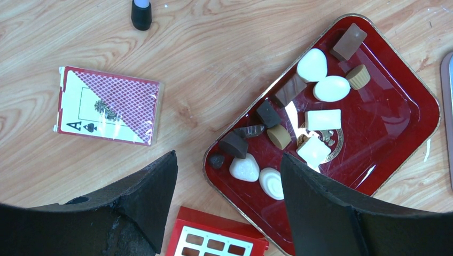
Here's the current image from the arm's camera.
Question: If the gripper's shell got scuffed by the white block at (323, 120), which side, right or left in the camera's view, would the scuff least likely be on?
Answer: left

Question: Suppose the white block at (323, 120) was the goal and the gripper had been traveling to the right as the camera sees it. Has it stopped short or overshot?
Answer: stopped short

Question: Swinging the camera to the right, is the red tray at (390, 110) lost from view later or earlier than the middle of the current shot?
Answer: later

Question: Swinging the camera right or left: which one points it more away from the red tray at (390, 110)?
Answer: left

